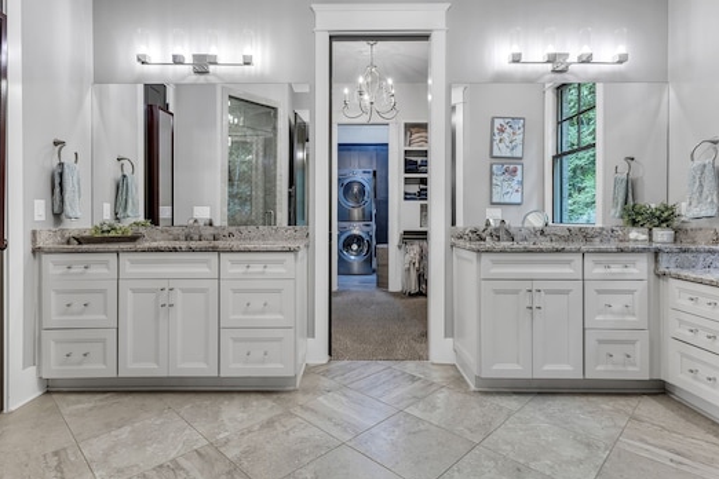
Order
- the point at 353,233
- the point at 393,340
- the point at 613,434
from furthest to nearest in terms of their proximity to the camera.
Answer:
the point at 353,233, the point at 393,340, the point at 613,434

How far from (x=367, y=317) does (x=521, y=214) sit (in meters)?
1.91

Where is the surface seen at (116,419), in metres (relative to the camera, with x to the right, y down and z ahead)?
(-1.29, 0.95, 2.12)

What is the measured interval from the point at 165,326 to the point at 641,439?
2.59m

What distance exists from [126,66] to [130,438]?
2.53 meters

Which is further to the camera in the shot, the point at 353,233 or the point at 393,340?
the point at 353,233

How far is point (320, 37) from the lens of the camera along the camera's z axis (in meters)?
2.90

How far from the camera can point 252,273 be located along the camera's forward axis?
7.87ft

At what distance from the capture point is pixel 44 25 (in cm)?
237

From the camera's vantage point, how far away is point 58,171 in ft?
8.07

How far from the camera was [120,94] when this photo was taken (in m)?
2.87

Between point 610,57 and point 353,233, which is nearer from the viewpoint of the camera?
point 610,57

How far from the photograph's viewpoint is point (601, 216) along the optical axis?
2.93 m

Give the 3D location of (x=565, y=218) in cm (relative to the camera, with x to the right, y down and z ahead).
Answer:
(152, -16, 298)

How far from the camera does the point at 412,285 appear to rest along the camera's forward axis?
17.3 ft

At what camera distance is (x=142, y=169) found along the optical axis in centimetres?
290

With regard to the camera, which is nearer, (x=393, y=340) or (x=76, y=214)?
(x=76, y=214)

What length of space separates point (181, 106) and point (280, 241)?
1245 millimetres

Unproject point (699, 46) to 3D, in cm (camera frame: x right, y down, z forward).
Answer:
(225, -129, 266)

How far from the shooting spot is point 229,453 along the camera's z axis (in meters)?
1.82

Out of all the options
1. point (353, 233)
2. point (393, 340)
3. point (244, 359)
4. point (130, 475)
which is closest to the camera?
point (130, 475)

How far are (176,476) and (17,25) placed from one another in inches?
99.7

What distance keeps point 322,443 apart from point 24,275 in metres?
1.97
